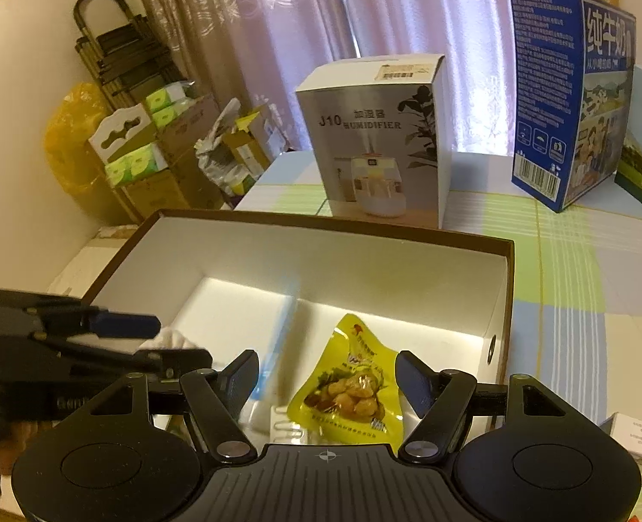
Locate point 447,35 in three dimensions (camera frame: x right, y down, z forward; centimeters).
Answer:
(47.2, -86.7, 92.9)

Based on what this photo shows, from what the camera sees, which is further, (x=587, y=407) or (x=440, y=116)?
(x=440, y=116)

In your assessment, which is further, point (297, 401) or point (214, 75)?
point (214, 75)

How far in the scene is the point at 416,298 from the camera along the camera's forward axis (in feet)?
0.81

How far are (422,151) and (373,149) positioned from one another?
0.156ft

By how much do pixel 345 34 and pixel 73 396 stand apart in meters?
1.35

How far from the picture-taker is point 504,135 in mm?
1114

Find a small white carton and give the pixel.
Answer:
[640, 437]

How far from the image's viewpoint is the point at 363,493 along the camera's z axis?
0.142ft

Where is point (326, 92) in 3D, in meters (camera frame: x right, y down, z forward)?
(0.004, -0.157, 0.269)

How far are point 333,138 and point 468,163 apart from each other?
248mm

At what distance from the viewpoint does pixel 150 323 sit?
0.20 meters

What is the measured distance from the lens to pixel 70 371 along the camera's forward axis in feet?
0.31

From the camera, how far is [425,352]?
256 millimetres

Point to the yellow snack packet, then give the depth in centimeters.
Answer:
(349, 390), 20.9 centimeters

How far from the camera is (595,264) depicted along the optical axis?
0.26 meters

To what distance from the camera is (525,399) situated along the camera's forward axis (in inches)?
2.73

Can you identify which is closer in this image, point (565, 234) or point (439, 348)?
point (439, 348)

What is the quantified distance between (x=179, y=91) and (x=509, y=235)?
1.28m
